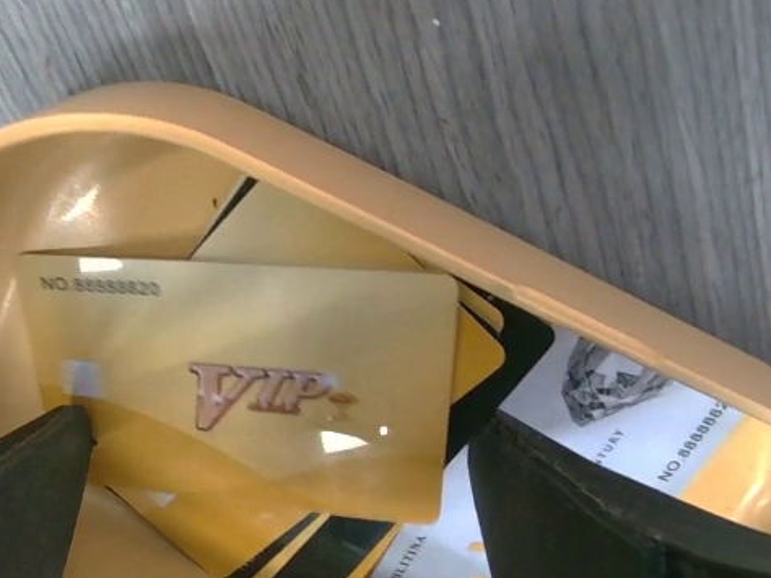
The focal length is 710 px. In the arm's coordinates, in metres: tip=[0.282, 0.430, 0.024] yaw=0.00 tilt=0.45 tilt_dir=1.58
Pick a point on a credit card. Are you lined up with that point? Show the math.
Credit card: pixel (259, 375)
Spot straight below the gripper: (273, 421)
Error right in the image ≈ -0.002 m
Error up in the image ≈ 0.018 m
Image right, in the arm's axes = (cos(yaw), sin(yaw)) = (cos(0.00), sin(0.00)) = (1.000, 0.000)
Image up, in the arm's axes = (-sin(yaw), cos(yaw)) = (0.000, 1.000)
Move = error right × image right + error up × image up = -0.002 × (1.000, 0.000) + 0.018 × (0.000, 1.000) = (-0.002, 0.018) m
Target = tip + move = (0.282, 0.430) + (-0.002, 0.018) = (0.280, 0.448) m
Distance to move = √((-0.002)² + 0.018²) = 0.018 m
Lined up (within 0.02 m)? 0.018 < 0.02, so yes
